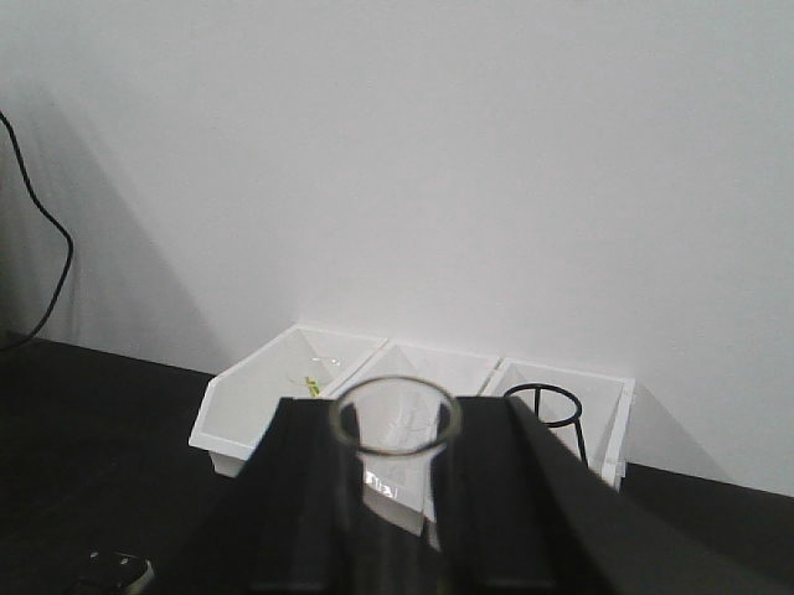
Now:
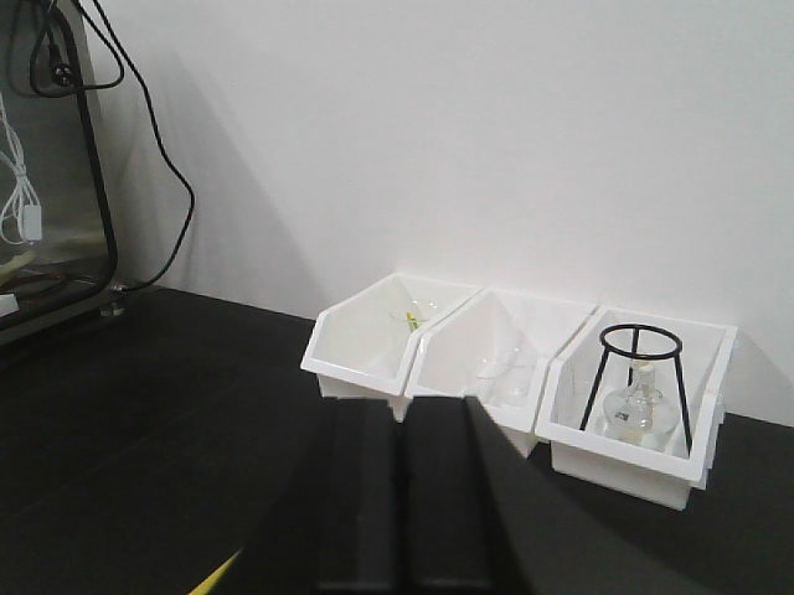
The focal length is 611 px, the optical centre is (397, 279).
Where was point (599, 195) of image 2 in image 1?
[498, 249]
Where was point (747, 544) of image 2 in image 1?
out of view
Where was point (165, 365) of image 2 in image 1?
[38, 439]
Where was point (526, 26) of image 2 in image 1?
[419, 78]
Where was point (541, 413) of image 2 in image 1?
hidden
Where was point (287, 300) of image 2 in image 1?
[181, 353]
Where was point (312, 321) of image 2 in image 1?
[207, 379]
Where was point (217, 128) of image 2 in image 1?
[95, 170]
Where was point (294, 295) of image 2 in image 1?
[189, 348]
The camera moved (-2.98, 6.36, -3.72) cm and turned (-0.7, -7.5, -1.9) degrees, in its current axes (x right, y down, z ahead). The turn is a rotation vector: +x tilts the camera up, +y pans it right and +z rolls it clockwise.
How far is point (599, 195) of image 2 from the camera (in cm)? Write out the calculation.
In image 1: (498, 249)
Lens distortion: small
Without the rotation = (498, 249) rotated by (0.7, 7.5, 1.9) degrees = (584, 245)
Shift in y = 245 - 195 = 50 px
Pixels from centre = 245 - 279 = -34 px
Depth = (focal length · move down - pixels from centre · move ahead) / shift = (611 · 6.36 - (-34) · (-3.72)) / 50 = (3885.96 - 126.48) / 50 = 3759.48 / 50 = 75.2 cm
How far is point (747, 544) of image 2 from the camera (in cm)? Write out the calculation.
In image 1: out of view, so can't triangulate
Depth by eye ≈ 54.4 cm
